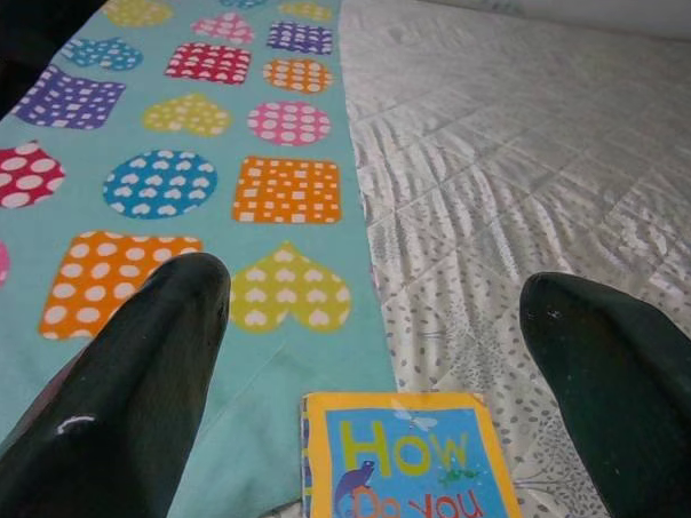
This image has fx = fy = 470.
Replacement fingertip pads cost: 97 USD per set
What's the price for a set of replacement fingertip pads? A set costs 97 USD.
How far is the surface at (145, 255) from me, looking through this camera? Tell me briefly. Roughly 18.8 inches.
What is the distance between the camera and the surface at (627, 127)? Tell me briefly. Roughly 33.8 inches.
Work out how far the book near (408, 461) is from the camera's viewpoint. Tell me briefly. 14.0 inches.
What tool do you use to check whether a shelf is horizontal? A spirit level
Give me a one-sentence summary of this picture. A gripper's two dark fingers frame a colourful book lying on a bed-like quilted surface, next to a teal cloth printed with patterned shapes.
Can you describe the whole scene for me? A teal cloth printed with bright hearts, ovals and squares covers the left side, and a pale quilted fabric with a small dotted print covers the right. A blue book with a yellow-orange border lies at the bottom, partly cut off by the frame. Two dark gripper fingers reach in from the left and right edges.
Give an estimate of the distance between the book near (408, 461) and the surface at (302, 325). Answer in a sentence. I get 6.0 inches.
